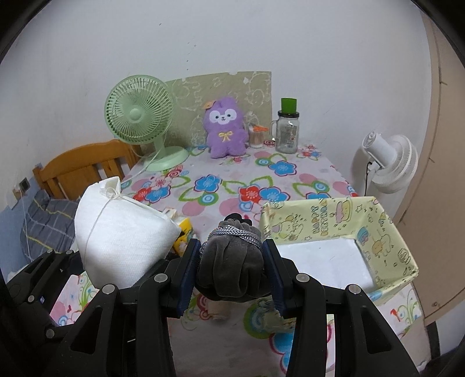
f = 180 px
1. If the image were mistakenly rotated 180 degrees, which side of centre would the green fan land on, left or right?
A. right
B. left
A
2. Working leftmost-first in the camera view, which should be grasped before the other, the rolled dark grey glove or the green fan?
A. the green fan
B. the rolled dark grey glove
A
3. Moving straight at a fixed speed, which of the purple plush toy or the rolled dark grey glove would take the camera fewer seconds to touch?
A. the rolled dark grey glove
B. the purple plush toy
A
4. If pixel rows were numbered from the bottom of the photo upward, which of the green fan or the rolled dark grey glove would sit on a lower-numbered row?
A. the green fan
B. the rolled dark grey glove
B
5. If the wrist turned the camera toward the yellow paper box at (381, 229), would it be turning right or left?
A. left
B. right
B
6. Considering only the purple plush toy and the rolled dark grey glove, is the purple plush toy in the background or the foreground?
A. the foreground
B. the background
B
